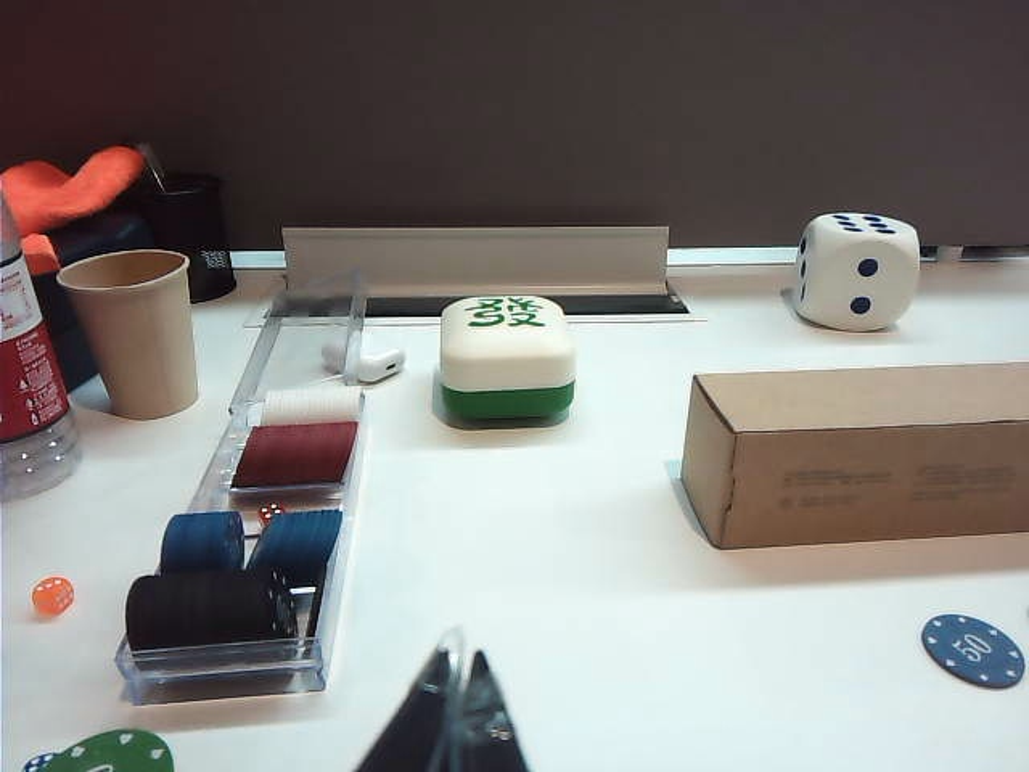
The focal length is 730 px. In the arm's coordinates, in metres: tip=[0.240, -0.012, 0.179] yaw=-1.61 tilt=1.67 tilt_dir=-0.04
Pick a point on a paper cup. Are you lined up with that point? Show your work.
Paper cup: at (137, 330)
Spot straight below the gripper: below the image
Gap right in the image ≈ -0.231 m
Gap up in the image ≈ 0.345 m
Image right, in the arm's axes = (cos(yaw), sin(yaw)) = (cos(-1.61), sin(-1.61)) = (-0.039, -0.999)
Image up, in the arm's axes = (-sin(yaw), cos(yaw)) = (0.999, -0.039)
Move = gap right × image right + gap up × image up = -0.231 × (-0.039, -0.999) + 0.345 × (0.999, -0.039) = (0.354, 0.217) m
Target = tip + move = (0.240, -0.012) + (0.354, 0.217) = (0.594, 0.205) m
Length of the move = √(0.354² + 0.217²) = 0.415 m
Lined up (within 0.02 m)? 0.415 ≥ 0.02, so no
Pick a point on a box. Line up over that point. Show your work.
Box: at (869, 455)
Spot straight below the gripper: below the image
Gap right in the image ≈ 0.167 m
Gap up in the image ≈ 0.237 m
Image right, in the arm's axes = (cos(yaw), sin(yaw)) = (cos(-1.61), sin(-1.61)) = (-0.039, -0.999)
Image up, in the arm's axes = (-sin(yaw), cos(yaw)) = (0.999, -0.039)
Move = gap right × image right + gap up × image up = 0.167 × (-0.039, -0.999) + 0.237 × (0.999, -0.039) = (0.230, -0.176) m
Target = tip + move = (0.240, -0.012) + (0.230, -0.176) = (0.470, -0.188) m
Length of the move = √(0.230² + (-0.176)²) = 0.290 m
Lined up to begin with (within 0.02 m)? 0.290 ≥ 0.02, so no
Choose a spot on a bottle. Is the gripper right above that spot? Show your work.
Bottle: at (24, 370)
Spot straight below the gripper: below the image
Gap right in the image ≈ -0.253 m
Gap up in the image ≈ 0.275 m
Image right, in the arm's axes = (cos(yaw), sin(yaw)) = (cos(-1.61), sin(-1.61)) = (-0.039, -0.999)
Image up, in the arm's axes = (-sin(yaw), cos(yaw)) = (0.999, -0.039)
Move = gap right × image right + gap up × image up = -0.253 × (-0.039, -0.999) + 0.275 × (0.999, -0.039) = (0.285, 0.242) m
Target = tip + move = (0.240, -0.012) + (0.285, 0.242) = (0.525, 0.230) m
Length of the move = √(0.285² + 0.242²) = 0.374 m
Lined up (within 0.02 m)? 0.374 ≥ 0.02, so no
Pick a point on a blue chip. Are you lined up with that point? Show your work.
Blue chip: at (973, 652)
Spot straight below the gripper: below the image
Gap right in the image ≈ 0.190 m
Gap up in the image ≈ 0.167 m
Image right, in the arm's axes = (cos(yaw), sin(yaw)) = (cos(-1.61), sin(-1.61)) = (-0.039, -0.999)
Image up, in the arm's axes = (-sin(yaw), cos(yaw)) = (0.999, -0.039)
Move = gap right × image right + gap up × image up = 0.190 × (-0.039, -0.999) + 0.167 × (0.999, -0.039) = (0.159, -0.196) m
Target = tip + move = (0.240, -0.012) + (0.159, -0.196) = (0.399, -0.208) m
Length of the move = √(0.159² + (-0.196)²) = 0.252 m
Lined up (within 0.02 m)? 0.252 ≥ 0.02, so no
